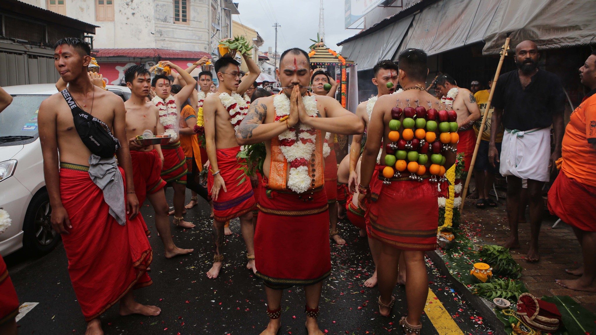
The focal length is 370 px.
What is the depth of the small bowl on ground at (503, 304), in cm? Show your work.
Endpoints: (493, 300), (510, 305)
Actual size: about 15.7 cm
Apparent size = sqrt((510 - 493)^2 + (305 - 300)^2) = 18 px
Distance from the camera = focal length * actual size / apparent size = 370 * 15.7 / 18 = 322.7 cm
